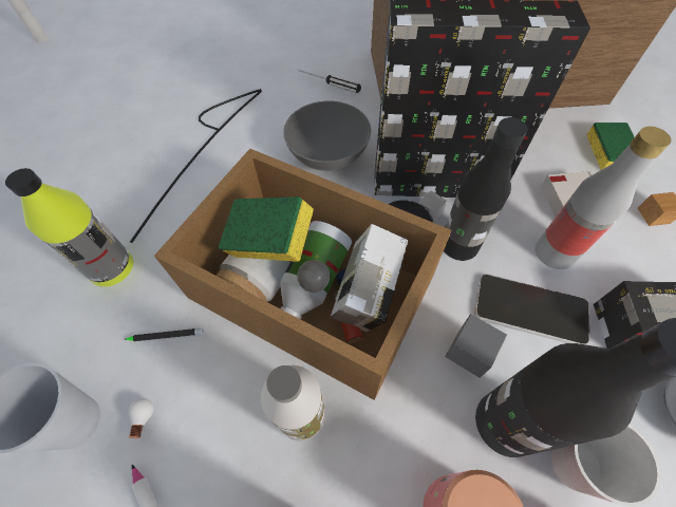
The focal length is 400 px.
In this picture, how far from the camera is the cup at <611, 468>? No need to be exact. 0.45 metres
Say the depth of the box at <466, 83>. No need to be exact. 0.49 metres
When you look at this photo, can you tell me which of the two, the spot at pixel <150, 235> or the spot at pixel <518, 479>, is positioned farther away from the camera that took it? The spot at pixel <150, 235>
